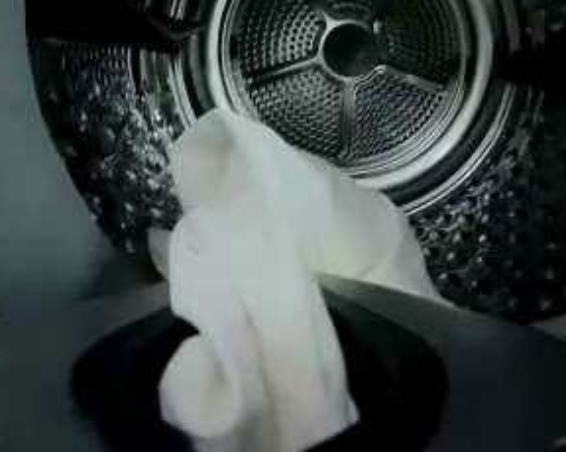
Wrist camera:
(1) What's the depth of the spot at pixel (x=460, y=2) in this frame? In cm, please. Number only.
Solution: 35.7
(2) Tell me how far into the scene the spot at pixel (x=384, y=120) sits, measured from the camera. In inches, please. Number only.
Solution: 18.7
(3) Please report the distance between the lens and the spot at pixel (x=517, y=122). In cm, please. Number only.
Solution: 40.5
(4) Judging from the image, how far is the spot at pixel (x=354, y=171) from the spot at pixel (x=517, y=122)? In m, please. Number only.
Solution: 0.293
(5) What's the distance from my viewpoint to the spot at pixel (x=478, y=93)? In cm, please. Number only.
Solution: 42.1
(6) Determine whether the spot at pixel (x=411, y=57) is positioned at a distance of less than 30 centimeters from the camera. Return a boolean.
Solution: False
